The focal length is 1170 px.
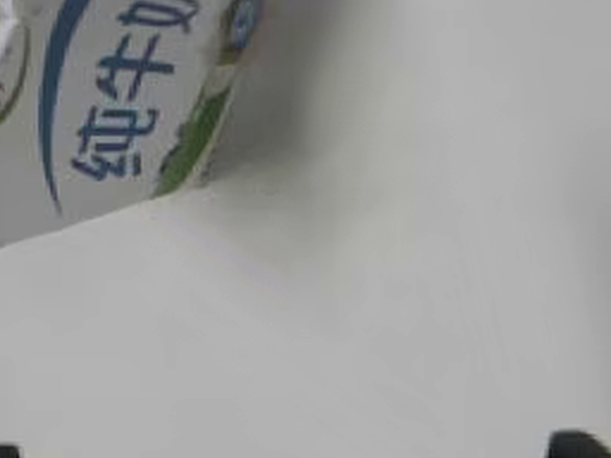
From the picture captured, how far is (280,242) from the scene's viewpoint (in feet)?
0.907

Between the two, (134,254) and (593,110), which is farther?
(134,254)

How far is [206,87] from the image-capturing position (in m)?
0.250

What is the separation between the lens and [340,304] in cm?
27.4

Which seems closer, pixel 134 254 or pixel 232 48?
pixel 232 48

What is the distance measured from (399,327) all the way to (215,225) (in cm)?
5.1

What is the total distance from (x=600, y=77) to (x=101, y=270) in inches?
5.05

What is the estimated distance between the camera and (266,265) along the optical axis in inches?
10.96

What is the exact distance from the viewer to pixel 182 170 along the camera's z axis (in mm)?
261

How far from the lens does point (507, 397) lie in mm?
264

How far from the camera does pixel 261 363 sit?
282 millimetres

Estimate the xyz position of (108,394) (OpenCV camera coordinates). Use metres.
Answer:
(-0.050, 0.043, 0.298)

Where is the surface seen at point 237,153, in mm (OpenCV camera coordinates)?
(-16, -18, 277)

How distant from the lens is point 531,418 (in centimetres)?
26.3

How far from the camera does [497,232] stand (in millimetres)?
260

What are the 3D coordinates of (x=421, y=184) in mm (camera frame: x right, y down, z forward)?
(26, -10, 264)

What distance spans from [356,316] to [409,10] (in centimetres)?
7.0

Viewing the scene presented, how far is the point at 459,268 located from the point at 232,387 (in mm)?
65

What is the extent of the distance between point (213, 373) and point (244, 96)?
0.224ft

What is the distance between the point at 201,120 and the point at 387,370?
7.3 centimetres
